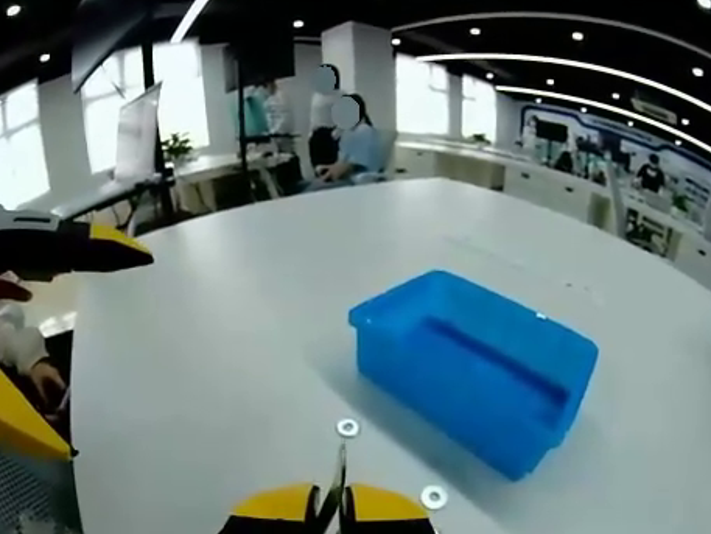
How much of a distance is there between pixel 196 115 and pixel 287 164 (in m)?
2.568

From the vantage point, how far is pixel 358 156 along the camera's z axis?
7.416 ft

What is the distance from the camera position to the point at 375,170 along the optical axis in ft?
7.633

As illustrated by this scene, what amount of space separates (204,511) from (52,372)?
0.595 metres

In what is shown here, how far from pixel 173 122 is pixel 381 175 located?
323.9 centimetres

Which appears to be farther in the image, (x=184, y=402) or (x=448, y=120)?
(x=448, y=120)

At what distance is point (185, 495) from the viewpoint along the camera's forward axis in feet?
0.468

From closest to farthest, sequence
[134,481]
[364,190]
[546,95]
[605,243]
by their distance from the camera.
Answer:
[134,481] → [605,243] → [364,190] → [546,95]

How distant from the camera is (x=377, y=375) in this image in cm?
23.7

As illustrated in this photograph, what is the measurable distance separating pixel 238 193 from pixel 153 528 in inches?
100.15

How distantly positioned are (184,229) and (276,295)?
0.395 m

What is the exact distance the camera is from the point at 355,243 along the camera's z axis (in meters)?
0.516

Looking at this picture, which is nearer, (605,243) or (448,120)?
(605,243)

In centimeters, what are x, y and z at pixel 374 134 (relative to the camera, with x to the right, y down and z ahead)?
(14.3, -94.1, 220.1)

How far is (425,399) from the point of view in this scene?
203mm

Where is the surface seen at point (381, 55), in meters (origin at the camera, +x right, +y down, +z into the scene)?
(0.391, -2.750, 3.603)

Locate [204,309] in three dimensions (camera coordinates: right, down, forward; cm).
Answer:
(-16.9, 4.3, 34.0)

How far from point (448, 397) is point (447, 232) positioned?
43.5 cm

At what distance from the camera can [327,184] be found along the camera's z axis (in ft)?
7.462

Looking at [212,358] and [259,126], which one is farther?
[259,126]

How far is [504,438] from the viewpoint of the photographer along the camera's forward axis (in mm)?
159

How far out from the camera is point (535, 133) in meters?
4.476

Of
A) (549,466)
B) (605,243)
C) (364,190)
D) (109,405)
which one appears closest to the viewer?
(549,466)
